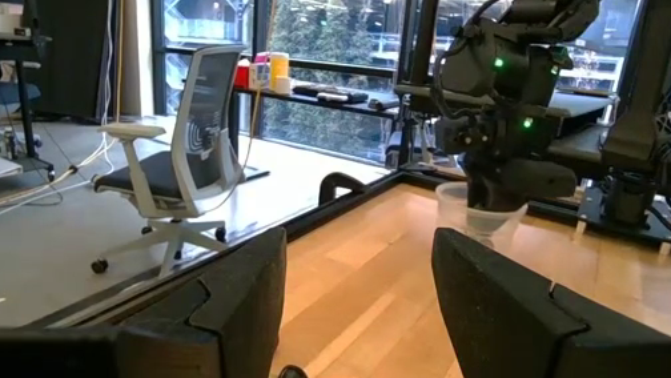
Prompt: depth check: the spot at (240, 80) vs the spot at (216, 160), which is farther
Response: spot at (240, 80)

Prompt: camera to the spot at (69, 65) distance pls
I need it in m. No need to be exact.
Response: 3.7

Prompt: Determine the distance from the spot at (240, 80) to the spot at (216, 160). I need it in m. No need to be exact.
Response: 0.8

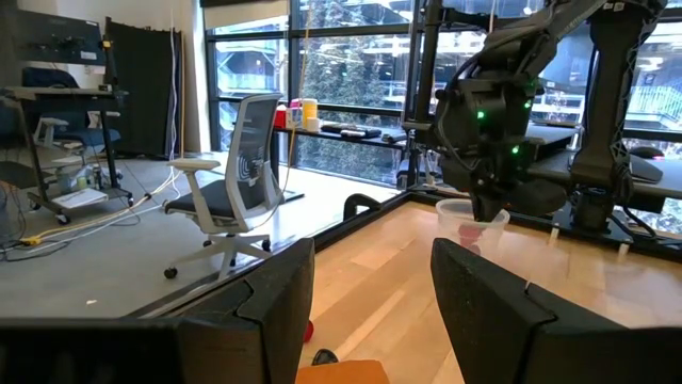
Prompt: depth check: the spot at (428, 195) vs the spot at (368, 139), which is farther
Response: spot at (368, 139)

Prompt: camera to the spot at (225, 222) distance pls
I need it in m. No need to be exact.
Response: 1.7

Prompt: Determine the distance from the spot at (427, 210) to the spot at (225, 222). I need it in m. No need to be exact.
Response: 1.2

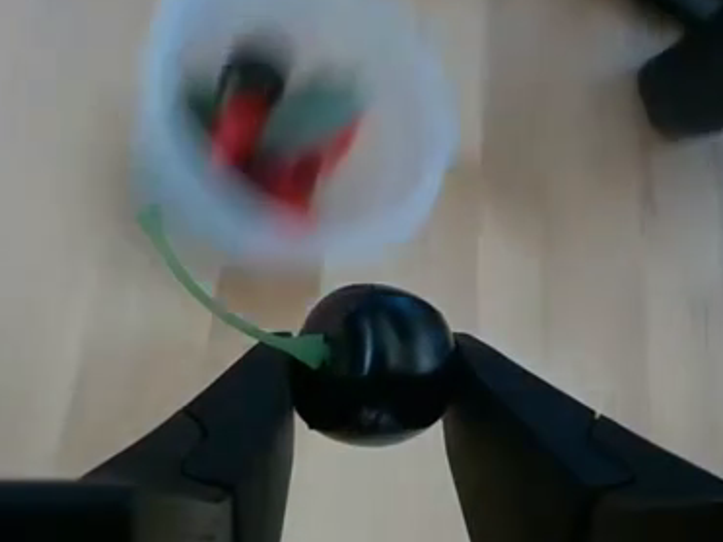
Prompt: depth check: the spot at (562, 494) vs the spot at (710, 325), which is farther
Response: spot at (710, 325)

Prompt: camera to the spot at (393, 304) distance pls
I need it in m. No need to be exact.
Response: 0.1

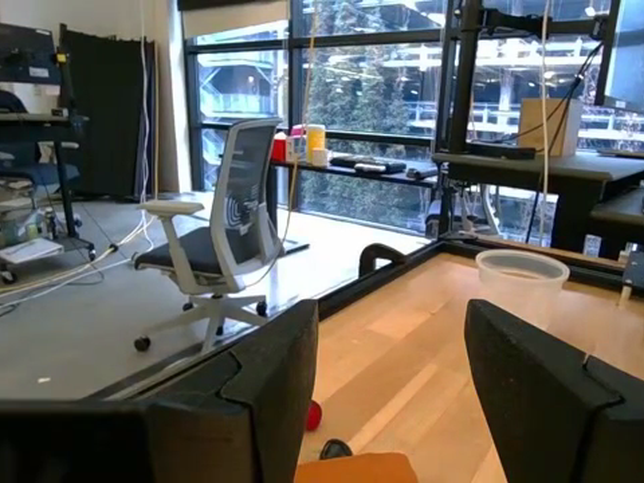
Prompt: depth check: the spot at (176, 77) vs the spot at (452, 294), which is farther
Response: spot at (176, 77)

Prompt: camera to the spot at (530, 32) distance pls
I need it in m. No need to be exact.
Response: 1.1

